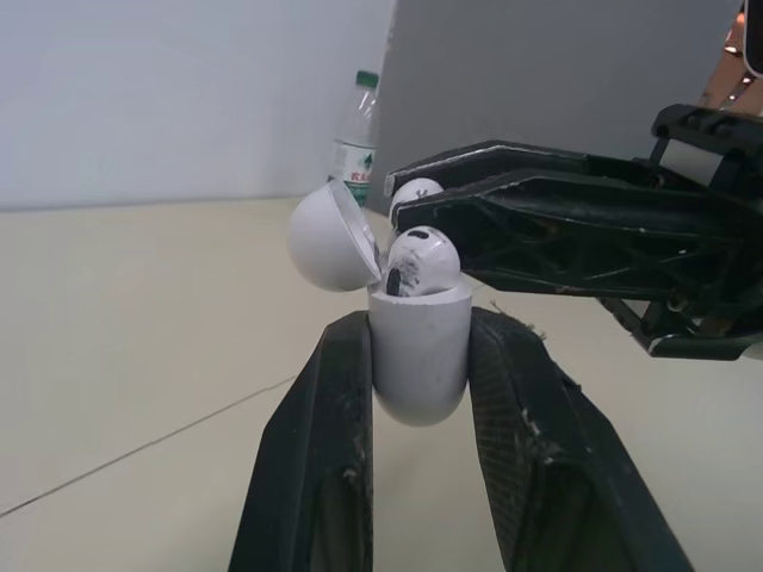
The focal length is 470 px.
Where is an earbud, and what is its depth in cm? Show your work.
Position in the image: (422, 261)
Edge pixels: (388, 261), (459, 261)
Size in pixels = 459 - 388 = 71 px
True size ~ 1.3 cm
Depth = focal length * true size / size in pixels = 470 * 1.3 / 71 = 8.6 cm
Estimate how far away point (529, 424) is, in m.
0.062
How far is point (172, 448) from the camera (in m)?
0.251
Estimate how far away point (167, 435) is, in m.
0.260
